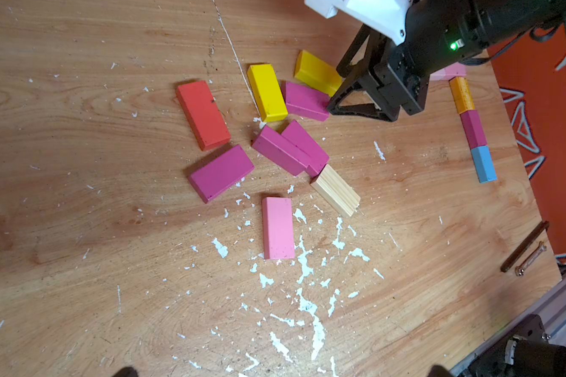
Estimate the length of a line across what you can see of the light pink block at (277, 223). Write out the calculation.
Real span ≈ 5.9 cm
Opposite edges: (277, 197), (279, 258)
Span in pixels = √((279 - 277)² + (258 - 197)²) = 61 px
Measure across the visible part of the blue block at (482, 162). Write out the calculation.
Real span ≈ 5.7 cm
Opposite edges: (478, 146), (488, 181)
Span in pixels = √((488 - 478)² + (181 - 146)²) = 36 px
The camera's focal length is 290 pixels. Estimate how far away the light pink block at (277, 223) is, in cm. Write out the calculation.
Distance from the camera = focal length × real span / span in pixels = 290 × 5.9 / 61 = 28.0 cm
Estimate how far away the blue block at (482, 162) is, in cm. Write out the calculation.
Distance from the camera = focal length × real span / span in pixels = 290 × 5.7 / 36 = 45.9 cm
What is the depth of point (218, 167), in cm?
27.5
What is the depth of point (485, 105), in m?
0.532
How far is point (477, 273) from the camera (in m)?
0.437
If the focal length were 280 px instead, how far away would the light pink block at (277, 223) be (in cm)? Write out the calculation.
Distance from the camera = focal length × real span / span in pixels = 280 × 5.9 / 61 = 27.1 cm
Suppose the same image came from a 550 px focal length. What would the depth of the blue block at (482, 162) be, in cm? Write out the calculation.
Distance from the camera = focal length × real span / span in pixels = 550 × 5.7 / 36 = 87.1 cm
